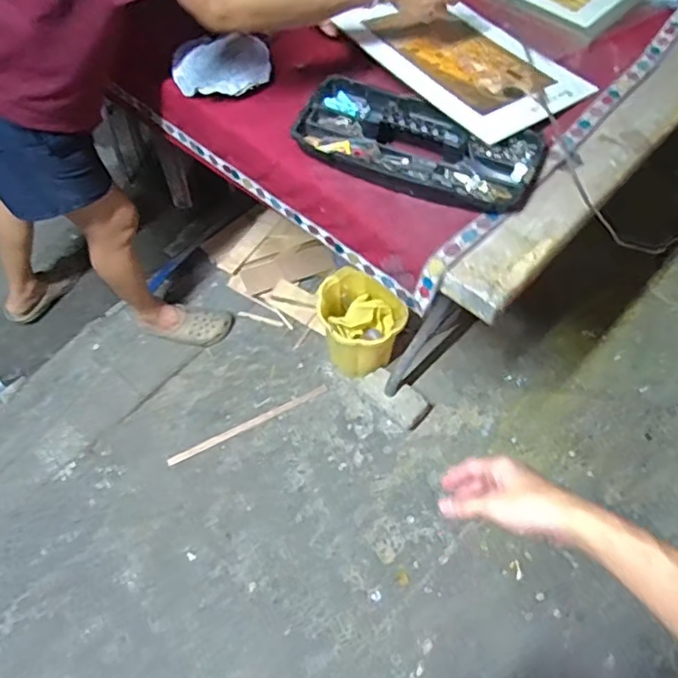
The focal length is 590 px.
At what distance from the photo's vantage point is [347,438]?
153.1 cm

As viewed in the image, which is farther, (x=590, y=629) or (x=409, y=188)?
(x=590, y=629)

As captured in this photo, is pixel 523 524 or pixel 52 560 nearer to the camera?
pixel 523 524

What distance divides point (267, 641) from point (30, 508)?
68.7 cm

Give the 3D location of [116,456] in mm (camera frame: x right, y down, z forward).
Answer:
(-580, 306, 1540)

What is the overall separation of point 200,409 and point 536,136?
1.096 meters

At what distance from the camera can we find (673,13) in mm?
1104

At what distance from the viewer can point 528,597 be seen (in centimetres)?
131.2

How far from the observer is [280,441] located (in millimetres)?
1534

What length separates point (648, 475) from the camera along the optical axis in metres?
1.468

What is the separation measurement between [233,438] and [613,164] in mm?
1091

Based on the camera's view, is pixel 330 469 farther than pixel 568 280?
No

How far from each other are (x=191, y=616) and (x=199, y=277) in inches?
38.93

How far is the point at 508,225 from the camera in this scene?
83.6cm

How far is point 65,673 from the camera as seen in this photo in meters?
1.280

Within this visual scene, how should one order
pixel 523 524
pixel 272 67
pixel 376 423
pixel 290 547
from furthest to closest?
pixel 376 423 → pixel 290 547 → pixel 272 67 → pixel 523 524

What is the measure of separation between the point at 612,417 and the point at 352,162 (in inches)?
42.30

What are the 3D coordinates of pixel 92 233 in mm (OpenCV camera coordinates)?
(-518, -222, 1243)

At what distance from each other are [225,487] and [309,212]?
0.815 m

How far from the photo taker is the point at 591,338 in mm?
1696

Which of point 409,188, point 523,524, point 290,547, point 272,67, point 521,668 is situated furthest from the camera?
point 290,547

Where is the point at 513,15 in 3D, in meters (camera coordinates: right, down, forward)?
(0.319, -0.593, 1.084)

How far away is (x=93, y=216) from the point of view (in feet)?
3.981
